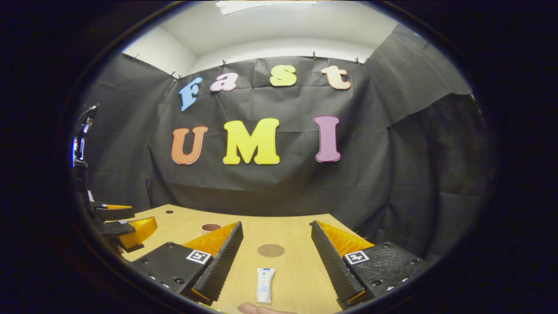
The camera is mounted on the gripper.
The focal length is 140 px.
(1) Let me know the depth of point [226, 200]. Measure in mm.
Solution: The depth is 775 millimetres.
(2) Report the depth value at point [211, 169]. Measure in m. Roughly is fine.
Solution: Estimated at 0.81 metres.
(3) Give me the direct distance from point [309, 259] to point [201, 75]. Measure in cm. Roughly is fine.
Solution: I'd say 179 centimetres.
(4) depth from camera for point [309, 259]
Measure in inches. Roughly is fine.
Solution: Point [309, 259] sits about 13 inches away.
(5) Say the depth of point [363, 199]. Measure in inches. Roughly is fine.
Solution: Roughly 28 inches from the viewpoint.
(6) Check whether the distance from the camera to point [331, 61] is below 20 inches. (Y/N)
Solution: N
